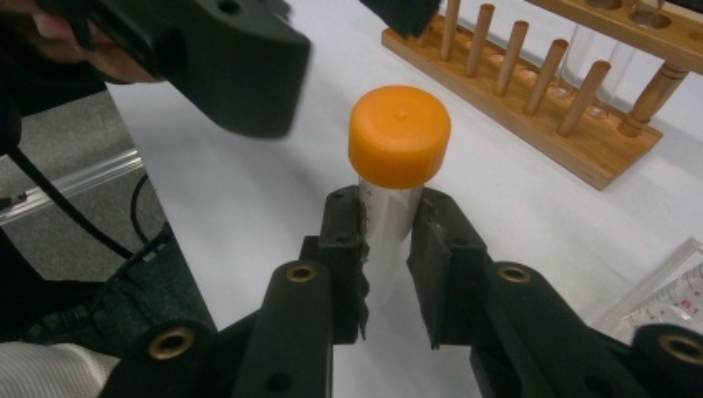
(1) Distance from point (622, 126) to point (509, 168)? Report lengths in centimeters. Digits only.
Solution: 8.4
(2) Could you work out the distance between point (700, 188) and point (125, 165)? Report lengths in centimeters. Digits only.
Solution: 133.2
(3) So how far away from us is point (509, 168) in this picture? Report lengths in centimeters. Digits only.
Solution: 26.4
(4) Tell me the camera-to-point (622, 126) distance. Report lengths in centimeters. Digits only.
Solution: 25.6
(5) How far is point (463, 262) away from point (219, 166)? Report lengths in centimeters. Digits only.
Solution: 23.9
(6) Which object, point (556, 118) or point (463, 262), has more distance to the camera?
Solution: point (556, 118)
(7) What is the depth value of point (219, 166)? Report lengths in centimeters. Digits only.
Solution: 27.5
